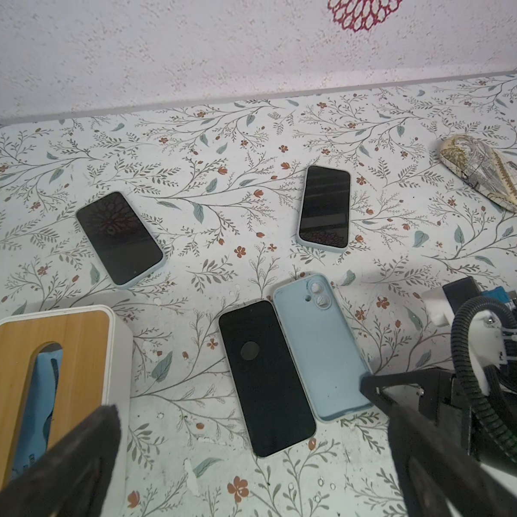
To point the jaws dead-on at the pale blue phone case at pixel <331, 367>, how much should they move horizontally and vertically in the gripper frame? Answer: Right: 8.3 centimetres, then down: 16.6 centimetres.
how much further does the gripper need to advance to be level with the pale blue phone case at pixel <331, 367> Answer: Approx. 17.8 centimetres.
